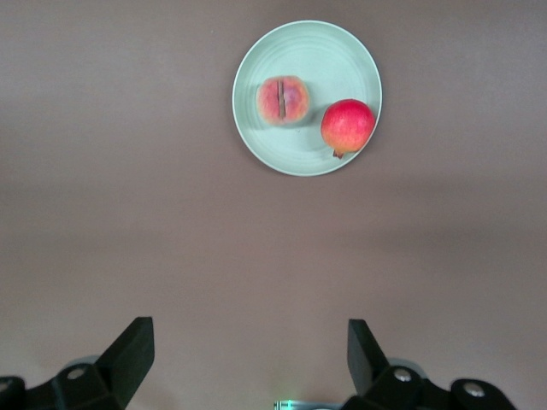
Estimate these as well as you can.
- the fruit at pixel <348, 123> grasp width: 7.7cm
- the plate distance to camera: 50.0cm
